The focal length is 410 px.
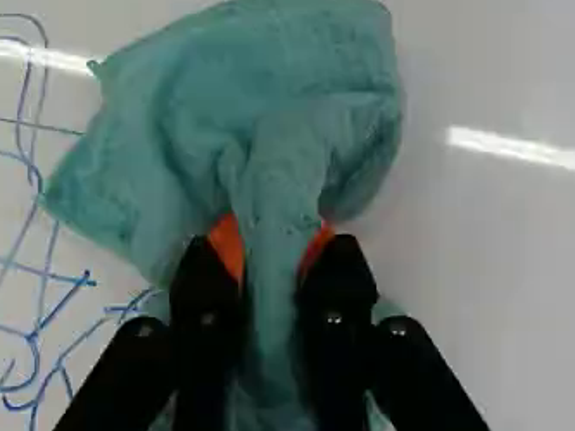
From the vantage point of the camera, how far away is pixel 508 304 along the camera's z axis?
21.2 centimetres

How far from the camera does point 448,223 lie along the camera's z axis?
0.216 m

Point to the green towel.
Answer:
(252, 112)

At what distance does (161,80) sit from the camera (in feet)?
0.517

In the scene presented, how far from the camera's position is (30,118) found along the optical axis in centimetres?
21.2

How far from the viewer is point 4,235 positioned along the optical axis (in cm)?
20.6

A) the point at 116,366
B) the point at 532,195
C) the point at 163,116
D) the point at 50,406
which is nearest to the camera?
the point at 116,366

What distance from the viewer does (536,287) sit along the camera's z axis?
8.42 inches

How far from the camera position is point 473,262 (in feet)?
0.702

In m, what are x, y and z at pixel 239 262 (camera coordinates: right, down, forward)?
(-0.015, 0.014, 0.128)

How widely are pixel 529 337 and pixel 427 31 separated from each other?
0.166 m

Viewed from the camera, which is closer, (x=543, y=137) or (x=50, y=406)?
(x=50, y=406)

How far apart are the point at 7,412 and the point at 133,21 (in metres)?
0.208

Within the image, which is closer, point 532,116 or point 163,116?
point 163,116

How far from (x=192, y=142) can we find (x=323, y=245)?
6.5 centimetres

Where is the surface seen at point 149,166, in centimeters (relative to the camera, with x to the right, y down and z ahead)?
(-5.6, -2.0, 16.2)

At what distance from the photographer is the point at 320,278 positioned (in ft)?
0.407

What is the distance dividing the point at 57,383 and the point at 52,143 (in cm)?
11.8
